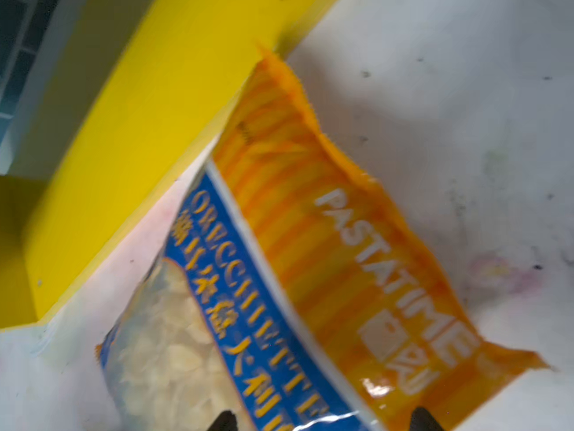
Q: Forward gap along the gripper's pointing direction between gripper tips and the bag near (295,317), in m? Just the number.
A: 0.033
